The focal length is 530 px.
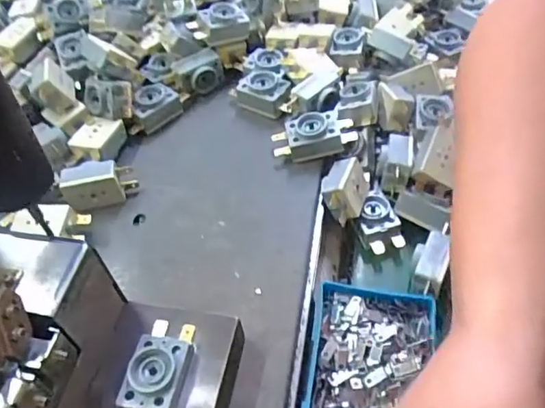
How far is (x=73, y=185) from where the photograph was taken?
1.166ft

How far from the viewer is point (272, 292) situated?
0.322 m

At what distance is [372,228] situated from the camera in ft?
1.194

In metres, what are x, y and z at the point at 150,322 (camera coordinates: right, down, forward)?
(-0.067, 0.065, 0.292)

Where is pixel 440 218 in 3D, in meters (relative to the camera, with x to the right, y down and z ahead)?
(0.112, 0.010, 0.356)

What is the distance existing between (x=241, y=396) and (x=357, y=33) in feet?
0.983

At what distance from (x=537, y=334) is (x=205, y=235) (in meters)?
0.215

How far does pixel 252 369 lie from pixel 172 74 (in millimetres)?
248

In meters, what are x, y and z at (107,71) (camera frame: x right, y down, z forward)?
(-0.124, -0.099, 0.398)

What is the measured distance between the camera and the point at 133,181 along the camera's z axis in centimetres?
37.9

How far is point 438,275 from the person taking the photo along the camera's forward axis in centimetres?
32.4

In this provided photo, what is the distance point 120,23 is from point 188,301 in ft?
0.819

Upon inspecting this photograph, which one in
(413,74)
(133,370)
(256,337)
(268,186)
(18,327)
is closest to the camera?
(18,327)

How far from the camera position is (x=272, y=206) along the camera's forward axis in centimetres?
36.3

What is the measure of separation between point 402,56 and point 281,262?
7.91 inches

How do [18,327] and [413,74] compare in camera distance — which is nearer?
[18,327]

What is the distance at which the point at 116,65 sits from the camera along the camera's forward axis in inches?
15.52

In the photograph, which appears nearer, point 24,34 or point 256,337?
point 256,337

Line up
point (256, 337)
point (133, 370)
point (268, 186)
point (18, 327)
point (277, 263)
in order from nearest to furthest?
point (18, 327), point (133, 370), point (256, 337), point (277, 263), point (268, 186)

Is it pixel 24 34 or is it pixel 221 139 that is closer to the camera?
pixel 221 139

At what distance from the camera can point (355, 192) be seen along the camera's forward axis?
14.28 inches

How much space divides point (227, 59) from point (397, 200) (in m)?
0.185

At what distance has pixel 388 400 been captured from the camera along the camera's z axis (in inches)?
11.52
